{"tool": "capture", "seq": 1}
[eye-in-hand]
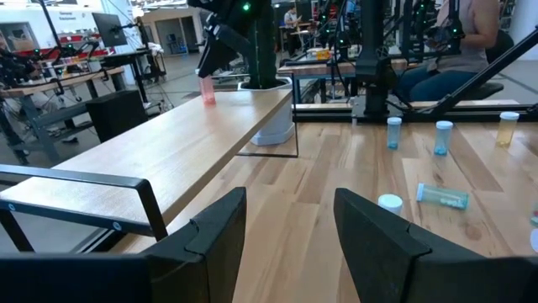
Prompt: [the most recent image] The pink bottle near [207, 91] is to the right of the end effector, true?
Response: No.

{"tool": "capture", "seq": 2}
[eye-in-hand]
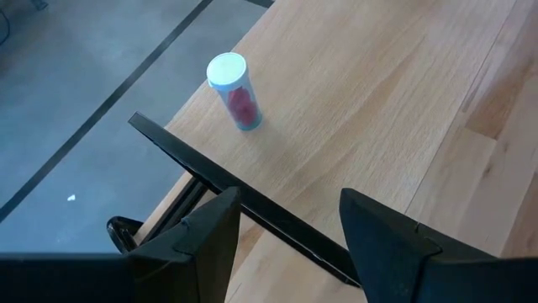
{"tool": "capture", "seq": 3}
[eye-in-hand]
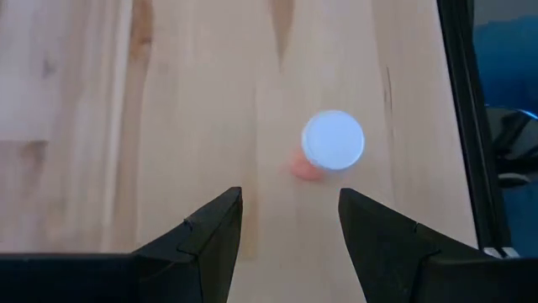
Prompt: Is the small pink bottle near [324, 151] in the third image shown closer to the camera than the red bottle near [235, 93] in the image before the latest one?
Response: Yes.

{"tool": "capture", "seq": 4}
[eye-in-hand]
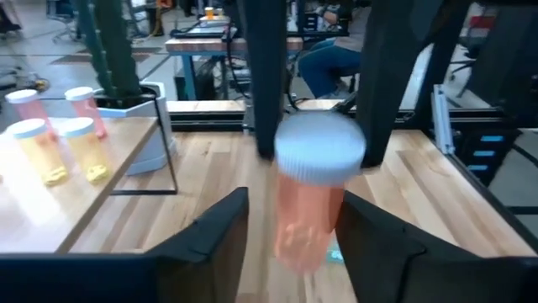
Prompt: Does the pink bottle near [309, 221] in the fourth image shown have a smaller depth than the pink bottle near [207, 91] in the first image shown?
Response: Yes.

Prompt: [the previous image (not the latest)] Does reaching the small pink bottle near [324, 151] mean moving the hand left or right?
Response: Right.

